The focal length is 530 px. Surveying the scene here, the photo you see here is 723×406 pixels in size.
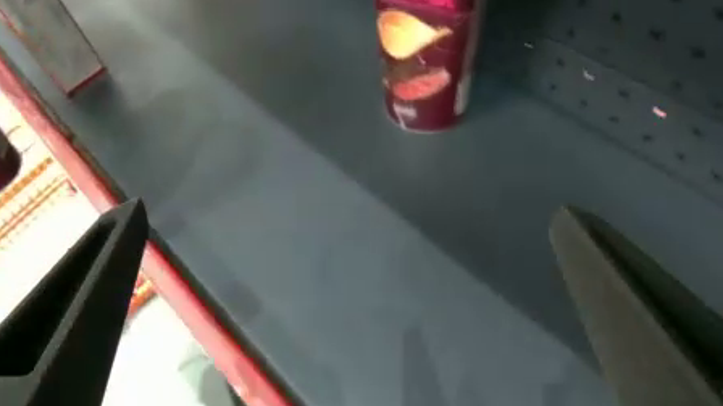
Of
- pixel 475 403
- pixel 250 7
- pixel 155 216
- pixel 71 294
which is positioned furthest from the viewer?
pixel 250 7

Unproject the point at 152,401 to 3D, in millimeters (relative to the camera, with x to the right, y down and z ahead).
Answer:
(-550, 525, 1314)

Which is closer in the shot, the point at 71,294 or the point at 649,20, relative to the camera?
the point at 71,294

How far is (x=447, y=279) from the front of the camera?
0.363 metres

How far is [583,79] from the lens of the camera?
39.6cm

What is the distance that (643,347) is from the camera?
0.092 meters

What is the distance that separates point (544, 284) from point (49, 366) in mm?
328

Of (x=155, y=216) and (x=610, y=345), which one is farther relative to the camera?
(x=155, y=216)

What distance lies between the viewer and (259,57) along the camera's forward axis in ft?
1.645

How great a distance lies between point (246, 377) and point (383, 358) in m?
0.093

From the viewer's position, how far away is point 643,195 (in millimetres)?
384

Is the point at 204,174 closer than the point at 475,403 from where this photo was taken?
No

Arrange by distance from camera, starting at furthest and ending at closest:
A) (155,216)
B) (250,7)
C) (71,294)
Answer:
(250,7), (155,216), (71,294)

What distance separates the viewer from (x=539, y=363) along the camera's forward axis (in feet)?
1.070

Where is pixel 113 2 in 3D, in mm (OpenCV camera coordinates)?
(-276, -224, 576)

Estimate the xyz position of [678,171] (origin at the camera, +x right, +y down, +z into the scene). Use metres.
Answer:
(0.217, -0.021, 0.383)

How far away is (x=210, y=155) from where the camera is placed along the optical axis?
443 millimetres

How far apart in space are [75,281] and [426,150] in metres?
0.351

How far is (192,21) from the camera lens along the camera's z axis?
1.774 ft

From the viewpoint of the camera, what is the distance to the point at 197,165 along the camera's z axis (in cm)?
43.8

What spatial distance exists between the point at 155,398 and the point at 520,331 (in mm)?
1247

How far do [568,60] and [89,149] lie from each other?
0.401 m

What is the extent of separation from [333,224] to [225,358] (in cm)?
12.4
